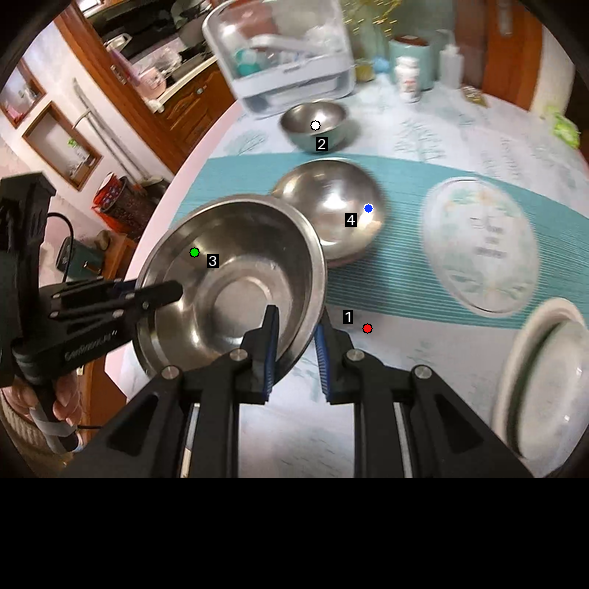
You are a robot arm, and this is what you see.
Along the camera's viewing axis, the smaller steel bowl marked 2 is 33.2 cm out.
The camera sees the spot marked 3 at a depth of 17.1 cm.
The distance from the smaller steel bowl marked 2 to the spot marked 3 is 29.1 cm.
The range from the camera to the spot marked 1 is 21.5 cm.
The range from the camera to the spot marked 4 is 21.7 cm.
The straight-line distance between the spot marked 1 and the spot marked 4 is 12.3 cm.
